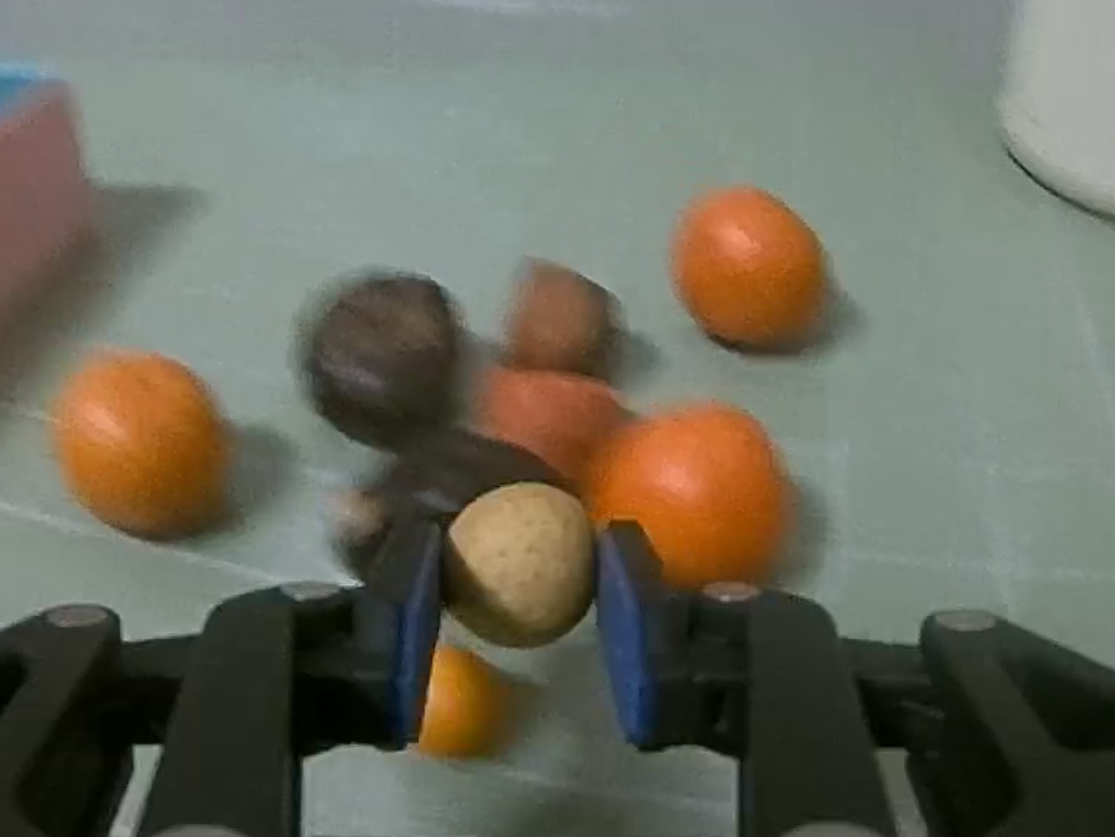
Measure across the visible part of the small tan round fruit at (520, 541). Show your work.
Physical size ≈ 2.0 cm
Opposite edges: (516, 646), (523, 483)
Size in the image = √((523 − 516)² + (646 − 483)²) = 163 px
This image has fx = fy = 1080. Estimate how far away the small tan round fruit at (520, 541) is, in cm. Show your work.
Distance = focal length × physical size ÷ size in the image = 1080 × 2.0 ÷ 163 = 13.3 cm
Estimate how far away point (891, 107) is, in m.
0.42
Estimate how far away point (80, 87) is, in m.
0.48
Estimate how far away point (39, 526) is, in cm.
22.7
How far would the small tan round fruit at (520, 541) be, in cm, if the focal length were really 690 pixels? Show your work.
Distance = focal length × physical size ÷ size in the image = 690 × 2.0 ÷ 163 = 8.5 cm
